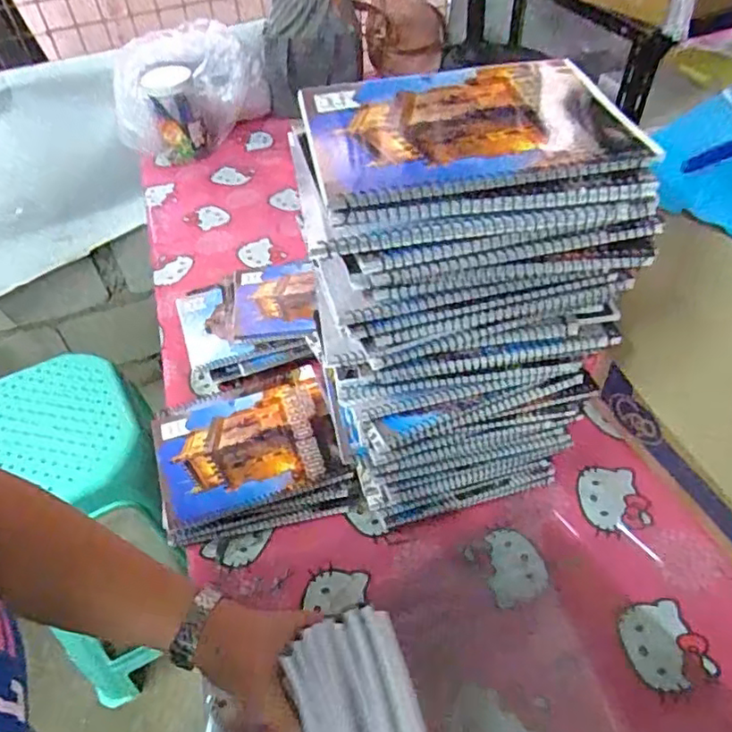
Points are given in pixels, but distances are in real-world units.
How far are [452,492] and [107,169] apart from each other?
1165 mm

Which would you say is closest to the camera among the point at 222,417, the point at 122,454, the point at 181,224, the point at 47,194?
the point at 222,417

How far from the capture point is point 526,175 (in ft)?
1.190

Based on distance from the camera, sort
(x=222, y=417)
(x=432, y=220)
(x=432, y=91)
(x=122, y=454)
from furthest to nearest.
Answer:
(x=122, y=454) > (x=222, y=417) > (x=432, y=91) > (x=432, y=220)

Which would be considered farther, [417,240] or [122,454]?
[122,454]

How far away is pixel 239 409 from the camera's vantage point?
0.698m

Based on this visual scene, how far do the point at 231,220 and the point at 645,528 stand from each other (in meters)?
0.818

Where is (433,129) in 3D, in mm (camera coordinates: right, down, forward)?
(44, -156, 401)

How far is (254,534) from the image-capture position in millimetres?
641

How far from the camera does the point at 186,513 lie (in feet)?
1.994

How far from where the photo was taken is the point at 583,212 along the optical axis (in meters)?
0.372

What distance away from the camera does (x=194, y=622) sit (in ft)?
1.327

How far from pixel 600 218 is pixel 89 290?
145.0 cm

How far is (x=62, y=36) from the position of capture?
3.995ft

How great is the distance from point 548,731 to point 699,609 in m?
0.193

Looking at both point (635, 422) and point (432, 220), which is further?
point (635, 422)

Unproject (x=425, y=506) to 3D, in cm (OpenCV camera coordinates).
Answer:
(6.3, 14.9, 62.7)

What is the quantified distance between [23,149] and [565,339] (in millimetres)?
1319

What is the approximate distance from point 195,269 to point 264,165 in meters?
0.324

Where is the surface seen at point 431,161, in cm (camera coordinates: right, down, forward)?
(4.0, -12.5, 37.2)

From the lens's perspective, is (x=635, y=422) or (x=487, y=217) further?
(x=635, y=422)

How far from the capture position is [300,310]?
0.801 metres

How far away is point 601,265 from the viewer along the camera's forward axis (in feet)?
1.322
